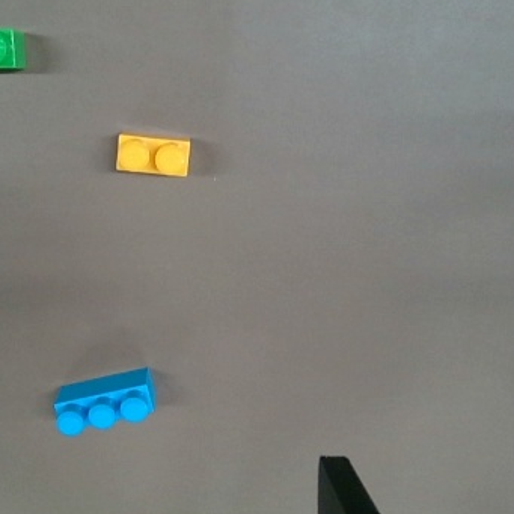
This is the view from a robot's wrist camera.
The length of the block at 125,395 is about 0.098 m.
